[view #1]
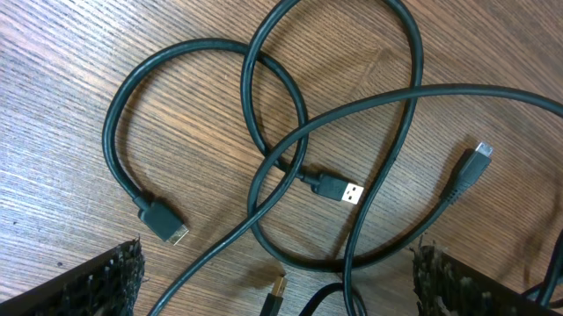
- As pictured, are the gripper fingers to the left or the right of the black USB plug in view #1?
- Right.
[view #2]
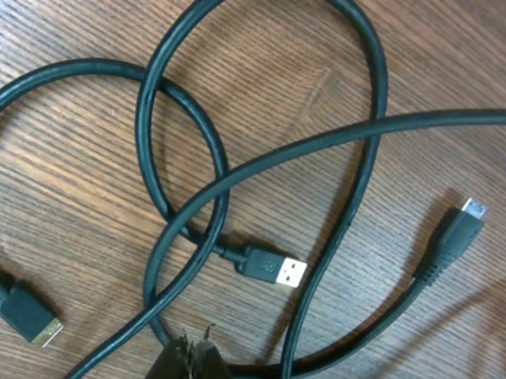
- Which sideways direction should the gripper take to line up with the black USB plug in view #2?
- Left.
